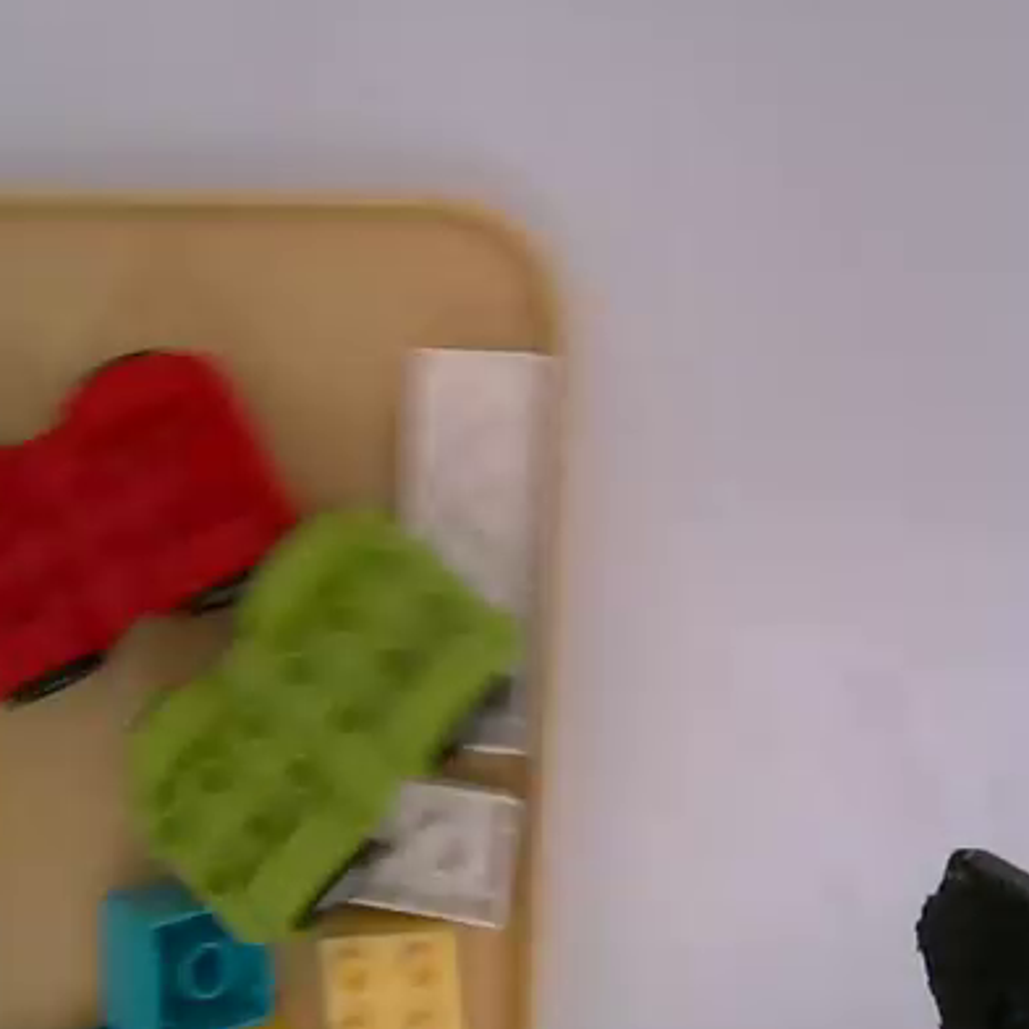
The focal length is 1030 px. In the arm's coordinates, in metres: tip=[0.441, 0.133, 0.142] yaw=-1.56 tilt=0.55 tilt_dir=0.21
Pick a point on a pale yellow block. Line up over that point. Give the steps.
Pale yellow block: pixel (391, 983)
Going straight down, the gripper lands at: (504, 727)
Offset right in the picture ≈ -0.027 m
Offset up in the picture ≈ -0.060 m
Picture right, in the arm's axes = (cos(yaw), sin(yaw)) = (cos(-1.56), sin(-1.56)) = (0.011, -1.000)
Picture up, in the arm's axes = (-sin(yaw), cos(yaw)) = (1.000, 0.011)
Move = offset right × picture right + offset up × picture up = -0.027 × (0.011, -1.000) + (-0.060) × (1.000, 0.011) = (-0.060, 0.026) m
Goal = tip + move = (0.441, 0.133) + (-0.060, 0.026) = (0.381, 0.159) m
Length of the move = √((-0.060)² + 0.026²) = 0.065 m
Lined up to begin with (within 0.02 m)? 0.065 ≥ 0.02, so no
